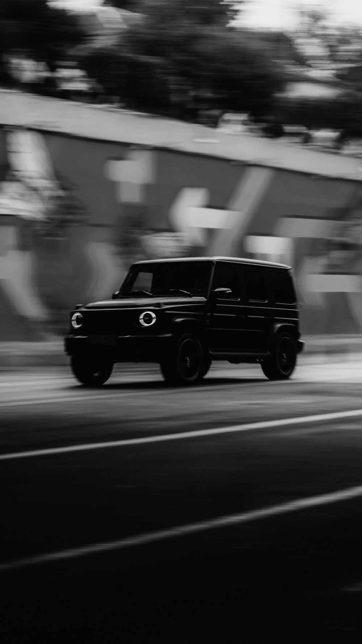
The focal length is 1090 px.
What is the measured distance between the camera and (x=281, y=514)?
564 cm

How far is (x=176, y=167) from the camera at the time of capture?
86.0ft

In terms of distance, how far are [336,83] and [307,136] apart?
4.24 m

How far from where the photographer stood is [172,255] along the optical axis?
25703 mm

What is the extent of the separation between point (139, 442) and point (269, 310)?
25.7 ft

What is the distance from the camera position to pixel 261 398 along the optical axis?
12523 millimetres

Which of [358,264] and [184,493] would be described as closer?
[184,493]

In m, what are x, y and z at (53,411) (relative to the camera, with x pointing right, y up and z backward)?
(-1.28, -0.90, -10.98)

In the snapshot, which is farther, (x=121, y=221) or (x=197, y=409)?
(x=121, y=221)

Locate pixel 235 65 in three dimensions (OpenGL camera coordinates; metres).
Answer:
(1.57, 7.34, -31.30)

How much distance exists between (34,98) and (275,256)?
8.06m

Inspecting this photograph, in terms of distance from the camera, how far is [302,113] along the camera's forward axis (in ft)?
104

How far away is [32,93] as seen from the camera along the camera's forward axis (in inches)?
987

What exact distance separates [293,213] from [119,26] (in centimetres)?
737

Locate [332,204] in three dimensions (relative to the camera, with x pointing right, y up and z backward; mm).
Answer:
(4162, 3225, -30125)

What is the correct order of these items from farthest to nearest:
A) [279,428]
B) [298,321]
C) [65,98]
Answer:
[65,98]
[298,321]
[279,428]

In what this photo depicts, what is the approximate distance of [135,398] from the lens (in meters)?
12.6

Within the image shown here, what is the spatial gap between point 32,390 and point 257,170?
15.4 metres

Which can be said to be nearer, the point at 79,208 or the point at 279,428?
the point at 279,428

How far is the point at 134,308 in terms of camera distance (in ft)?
46.1

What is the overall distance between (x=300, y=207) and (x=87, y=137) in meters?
7.21

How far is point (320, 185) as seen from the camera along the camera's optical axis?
1175 inches

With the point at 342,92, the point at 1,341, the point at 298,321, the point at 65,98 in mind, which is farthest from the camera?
the point at 342,92
